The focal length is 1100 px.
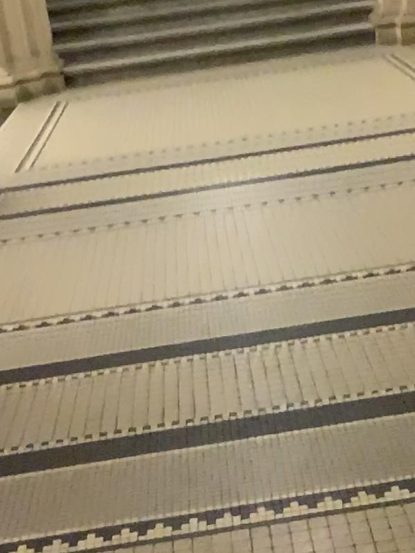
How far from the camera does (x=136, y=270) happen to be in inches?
172

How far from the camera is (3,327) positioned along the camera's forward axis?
3962 mm

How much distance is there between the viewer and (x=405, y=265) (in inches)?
157

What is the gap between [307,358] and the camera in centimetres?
335

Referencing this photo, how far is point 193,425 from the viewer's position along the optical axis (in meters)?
3.06

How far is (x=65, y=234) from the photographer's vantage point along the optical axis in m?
4.95

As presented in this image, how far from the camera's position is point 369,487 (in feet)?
8.64
